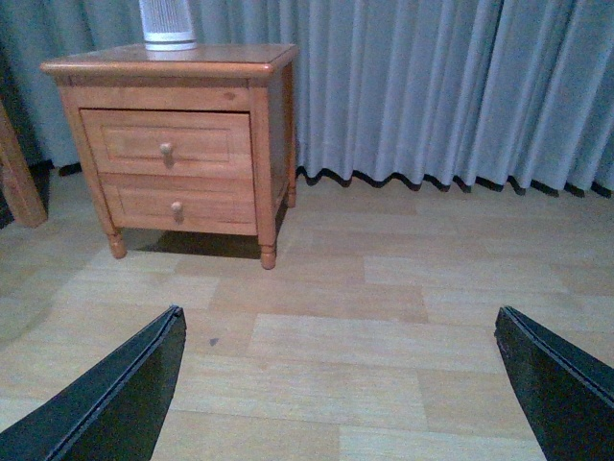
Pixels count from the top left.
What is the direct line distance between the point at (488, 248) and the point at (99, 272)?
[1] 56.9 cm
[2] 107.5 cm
2
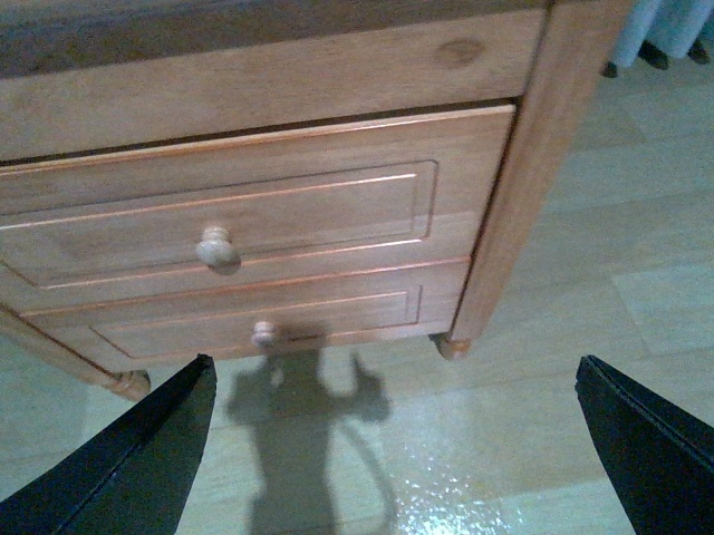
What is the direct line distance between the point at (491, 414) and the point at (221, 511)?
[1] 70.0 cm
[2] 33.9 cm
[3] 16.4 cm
2
